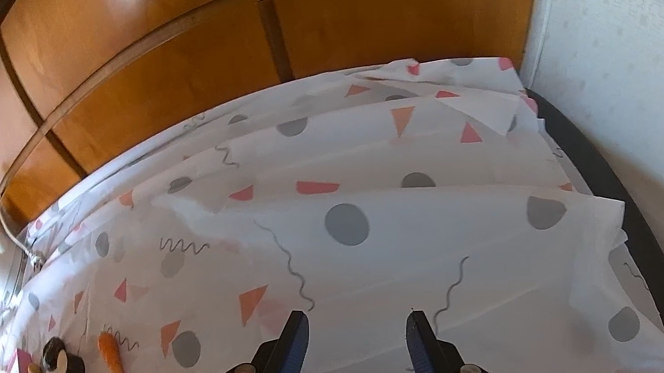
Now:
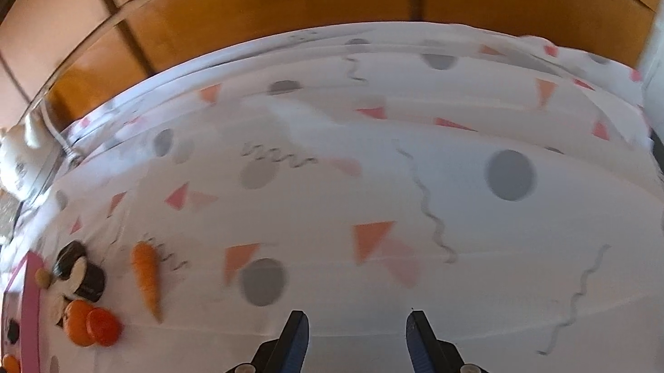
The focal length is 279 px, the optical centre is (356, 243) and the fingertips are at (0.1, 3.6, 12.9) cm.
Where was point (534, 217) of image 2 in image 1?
[381, 254]
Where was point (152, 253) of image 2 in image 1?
[112, 339]
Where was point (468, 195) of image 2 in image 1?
[320, 249]
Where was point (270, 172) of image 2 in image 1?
[181, 260]
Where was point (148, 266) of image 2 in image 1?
[111, 350]
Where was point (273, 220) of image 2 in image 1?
[186, 300]
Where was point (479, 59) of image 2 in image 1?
[330, 111]
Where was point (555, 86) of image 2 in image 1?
[413, 109]
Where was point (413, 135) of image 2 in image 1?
[268, 211]
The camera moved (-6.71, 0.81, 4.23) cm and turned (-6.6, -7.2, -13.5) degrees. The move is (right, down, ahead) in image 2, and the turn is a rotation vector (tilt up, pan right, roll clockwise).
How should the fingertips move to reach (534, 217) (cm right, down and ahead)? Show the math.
Match in image 1: (381, 254)
Lens distortion: too large to triangulate
Depth by eye ≈ 14.5 cm
Right of the camera ≈ 10.8 cm
Down from the camera ≈ -1.6 cm
Offset = (right, down, depth) - fingertips = (10.8, -1.6, 14.5) - (0.1, 3.6, 12.9) = (10.7, -5.2, 1.6) cm
Is that point where the fingertips would close? no
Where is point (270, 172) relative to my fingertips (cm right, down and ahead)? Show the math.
Match in image 1: (181, 260)
Lens distortion: too large to triangulate
Depth by eye ≈ 19.7 cm
Right of the camera ≈ -6.4 cm
Down from the camera ≈ -5.3 cm
Offset = (right, down, depth) - fingertips = (-6.4, -5.3, 19.7) - (0.1, 3.6, 12.9) = (-6.5, -8.9, 6.8) cm
Is that point where the fingertips would close? no
